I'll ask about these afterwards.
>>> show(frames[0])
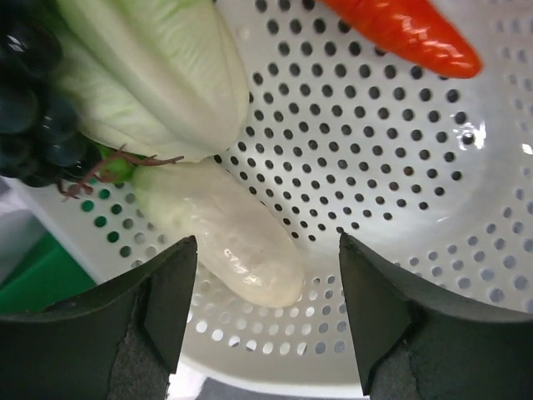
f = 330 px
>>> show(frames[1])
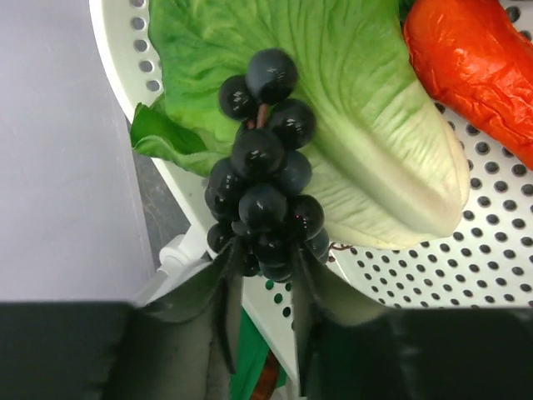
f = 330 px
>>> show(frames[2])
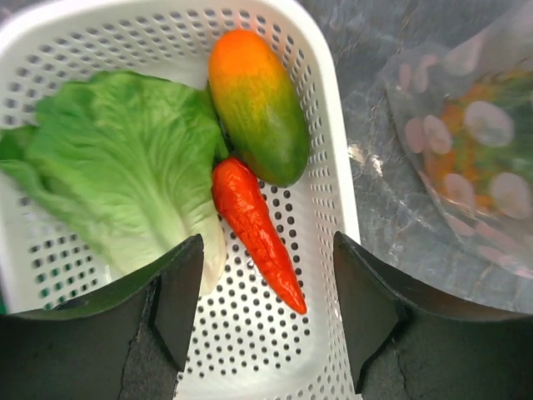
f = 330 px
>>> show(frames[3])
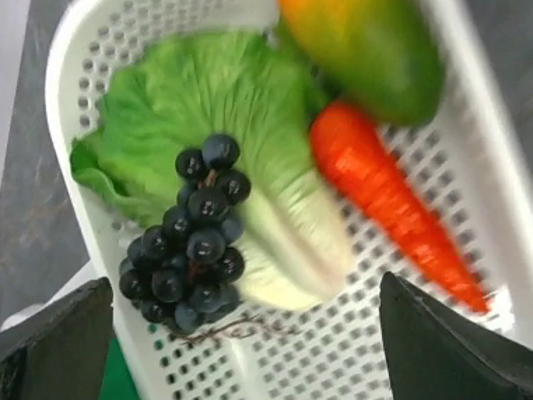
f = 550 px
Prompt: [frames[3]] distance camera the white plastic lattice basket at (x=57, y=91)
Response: ~13.2 inches

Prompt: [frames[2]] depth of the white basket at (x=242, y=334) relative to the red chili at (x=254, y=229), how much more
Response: ~1.7 inches

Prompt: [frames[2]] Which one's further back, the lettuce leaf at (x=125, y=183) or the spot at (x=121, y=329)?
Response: The lettuce leaf at (x=125, y=183)

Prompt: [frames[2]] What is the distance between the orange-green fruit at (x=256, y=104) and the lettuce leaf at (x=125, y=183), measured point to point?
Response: ~3.9 inches

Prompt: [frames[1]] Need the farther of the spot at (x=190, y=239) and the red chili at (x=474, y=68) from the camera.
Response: The spot at (x=190, y=239)

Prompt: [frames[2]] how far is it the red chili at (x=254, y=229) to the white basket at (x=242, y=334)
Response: ~4.4 inches

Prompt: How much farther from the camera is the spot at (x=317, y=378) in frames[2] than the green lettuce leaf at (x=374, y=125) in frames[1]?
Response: 6.6 inches

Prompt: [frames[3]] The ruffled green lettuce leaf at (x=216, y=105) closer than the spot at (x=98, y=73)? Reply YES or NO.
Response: YES

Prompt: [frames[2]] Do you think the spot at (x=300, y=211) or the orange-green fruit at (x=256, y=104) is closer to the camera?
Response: The orange-green fruit at (x=256, y=104)

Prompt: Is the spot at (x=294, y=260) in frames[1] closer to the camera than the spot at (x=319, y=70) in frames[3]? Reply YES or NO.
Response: YES

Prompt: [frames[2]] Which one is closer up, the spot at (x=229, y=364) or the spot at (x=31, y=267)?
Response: The spot at (x=31, y=267)

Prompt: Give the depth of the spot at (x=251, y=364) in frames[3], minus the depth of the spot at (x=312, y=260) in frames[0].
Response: 6.4 inches

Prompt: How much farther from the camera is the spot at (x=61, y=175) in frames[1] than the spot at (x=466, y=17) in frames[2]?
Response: 2.4 inches

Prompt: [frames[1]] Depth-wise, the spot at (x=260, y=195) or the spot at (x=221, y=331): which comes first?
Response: The spot at (x=221, y=331)

